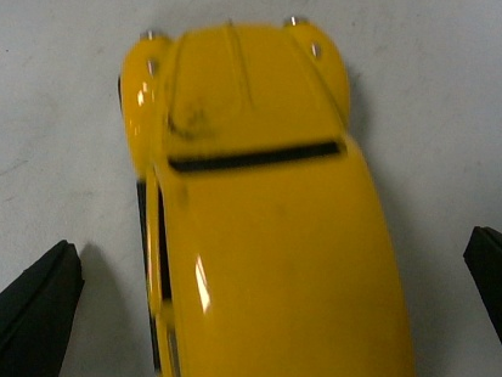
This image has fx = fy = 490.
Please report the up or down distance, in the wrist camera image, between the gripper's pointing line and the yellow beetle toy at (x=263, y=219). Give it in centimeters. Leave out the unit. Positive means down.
-1.8
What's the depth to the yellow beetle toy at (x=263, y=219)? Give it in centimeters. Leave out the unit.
8.0
